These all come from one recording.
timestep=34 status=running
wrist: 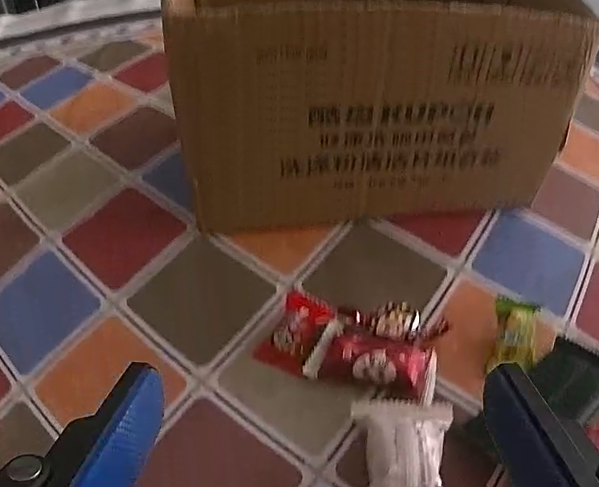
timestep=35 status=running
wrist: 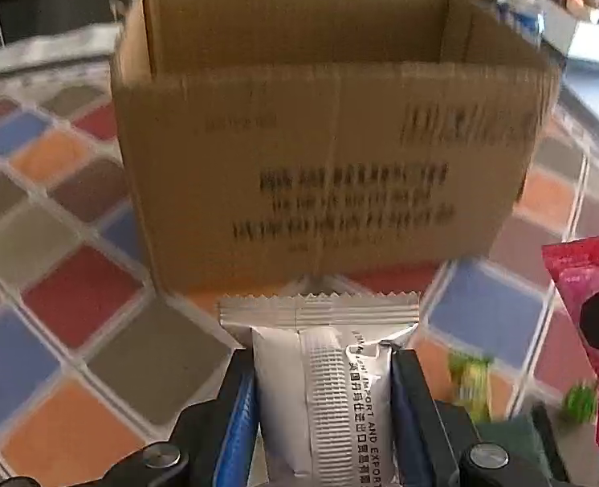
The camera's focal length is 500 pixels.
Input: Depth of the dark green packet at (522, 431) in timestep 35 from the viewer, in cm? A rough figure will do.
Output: About 23 cm from the camera.
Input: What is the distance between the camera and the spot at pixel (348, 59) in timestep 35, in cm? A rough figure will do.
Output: 35 cm or so.
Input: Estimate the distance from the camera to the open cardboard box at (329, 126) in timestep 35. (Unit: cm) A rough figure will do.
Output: Roughly 23 cm from the viewpoint.
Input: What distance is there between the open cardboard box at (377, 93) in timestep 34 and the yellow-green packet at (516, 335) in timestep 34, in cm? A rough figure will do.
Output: Around 15 cm.
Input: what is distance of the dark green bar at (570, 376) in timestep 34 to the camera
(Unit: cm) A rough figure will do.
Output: Close to 22 cm.
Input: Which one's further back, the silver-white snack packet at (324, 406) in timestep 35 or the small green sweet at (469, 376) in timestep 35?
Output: The small green sweet, it's more distant.
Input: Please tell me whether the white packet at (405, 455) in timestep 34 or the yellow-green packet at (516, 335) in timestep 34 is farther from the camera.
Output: It would be the yellow-green packet.
